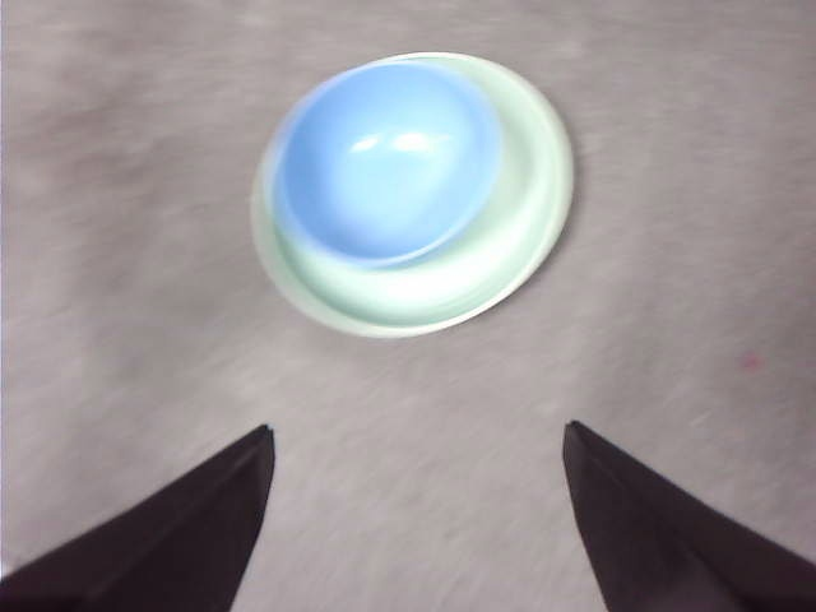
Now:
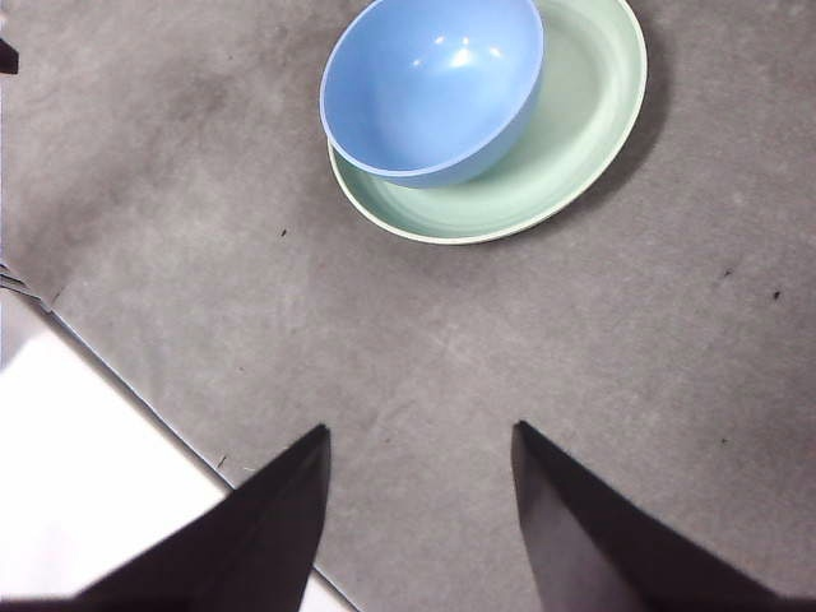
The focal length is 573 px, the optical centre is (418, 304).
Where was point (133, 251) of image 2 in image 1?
out of view
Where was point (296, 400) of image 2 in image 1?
[100, 469]
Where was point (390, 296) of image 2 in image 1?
[179, 350]
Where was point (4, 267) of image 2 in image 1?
out of view
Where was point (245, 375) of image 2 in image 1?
[43, 458]
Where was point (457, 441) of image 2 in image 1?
hidden
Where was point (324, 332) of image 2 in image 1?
[118, 397]
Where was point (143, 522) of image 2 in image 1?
out of view
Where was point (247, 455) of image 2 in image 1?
[59, 536]
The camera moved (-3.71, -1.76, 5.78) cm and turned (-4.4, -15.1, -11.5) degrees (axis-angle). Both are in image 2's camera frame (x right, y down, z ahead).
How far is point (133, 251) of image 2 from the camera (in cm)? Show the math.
Same point in image 1: out of view, so can't triangulate
Depth ~ 45.3 cm
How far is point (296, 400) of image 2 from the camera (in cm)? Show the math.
Same point in image 1: (100, 469)
Lens distortion: small
Without the rotation = (100, 469) rotated by (4.4, 15.1, 11.5) degrees = (260, 363)
Disparity in y = 363 - 400 = -37 px
Pixels from centre = 363 - 304 = 59 px
Depth = (focal length * move down - pixels from centre * move ahead) / disparity = (573 * (-1.76) - 59 * 5.78) / (-37) = (-1008.48 - 341.02) / (-37) = -1349.5 / (-37) = 36.5 cm
